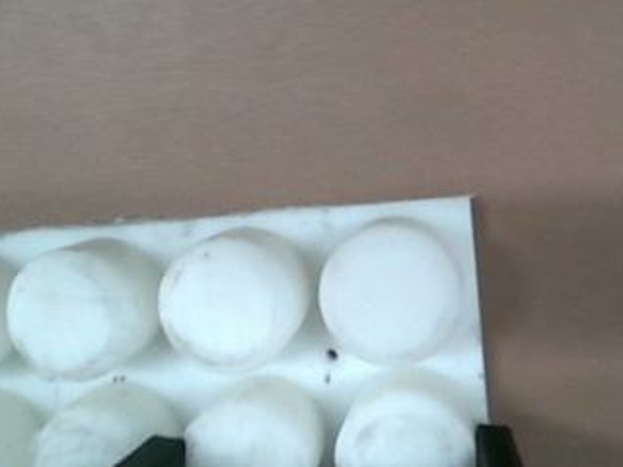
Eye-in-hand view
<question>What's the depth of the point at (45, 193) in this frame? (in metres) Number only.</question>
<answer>0.176</answer>
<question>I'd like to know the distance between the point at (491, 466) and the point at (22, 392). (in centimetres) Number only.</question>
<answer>10.1</answer>
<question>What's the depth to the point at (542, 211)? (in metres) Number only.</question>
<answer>0.155</answer>
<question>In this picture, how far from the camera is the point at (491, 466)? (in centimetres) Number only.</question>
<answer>13.5</answer>
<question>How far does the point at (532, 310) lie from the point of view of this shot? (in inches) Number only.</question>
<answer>6.2</answer>
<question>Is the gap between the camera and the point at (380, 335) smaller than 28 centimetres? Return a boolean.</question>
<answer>True</answer>
